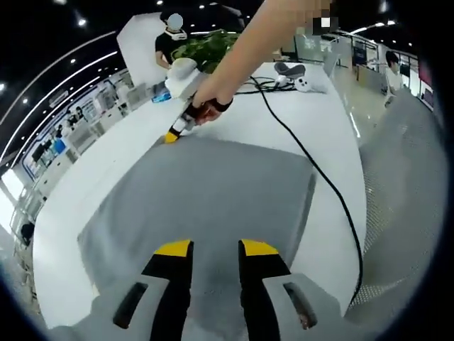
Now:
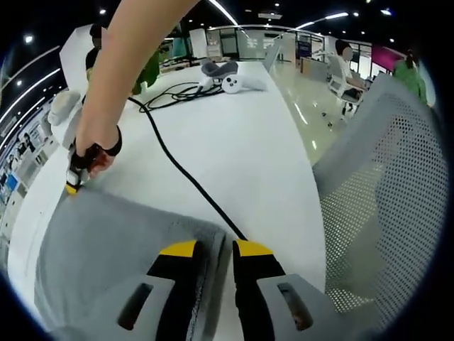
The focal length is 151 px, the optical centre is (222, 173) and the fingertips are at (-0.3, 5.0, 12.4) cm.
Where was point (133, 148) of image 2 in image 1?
[229, 118]
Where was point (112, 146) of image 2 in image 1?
[226, 103]
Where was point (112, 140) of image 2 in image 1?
[229, 98]
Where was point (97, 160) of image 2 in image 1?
[206, 114]
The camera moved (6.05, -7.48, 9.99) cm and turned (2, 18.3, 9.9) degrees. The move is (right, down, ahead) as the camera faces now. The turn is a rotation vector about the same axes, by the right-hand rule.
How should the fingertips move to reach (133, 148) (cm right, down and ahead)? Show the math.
Match in image 1: (229, 118)
Lens distortion: too large to triangulate
Depth ≈ 26.6 cm
Right of the camera ≈ -18.3 cm
Down from the camera ≈ -4.9 cm
Offset = (right, down, depth) - fingertips = (-18.3, -4.9, 26.6) - (-0.3, 5.0, 12.4) = (-18.0, -9.9, 14.2) cm
Between the fingers? no
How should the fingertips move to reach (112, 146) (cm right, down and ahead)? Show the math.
Match in image 1: (226, 103)
Lens distortion: too large to triangulate
Depth ≈ 16.4 cm
Right of the camera ≈ -15.1 cm
Down from the camera ≈ -3.6 cm
Offset = (right, down, depth) - fingertips = (-15.1, -3.6, 16.4) - (-0.3, 5.0, 12.4) = (-14.8, -8.6, 4.0) cm
Between the fingers? no
